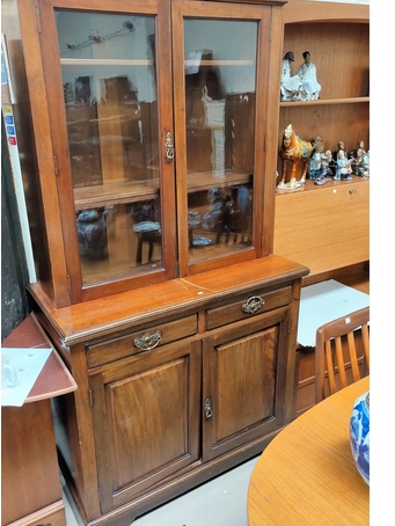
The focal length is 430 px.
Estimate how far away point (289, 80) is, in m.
1.856
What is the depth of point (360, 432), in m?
0.771
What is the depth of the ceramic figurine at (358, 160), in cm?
223.6
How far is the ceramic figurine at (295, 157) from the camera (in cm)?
193.5
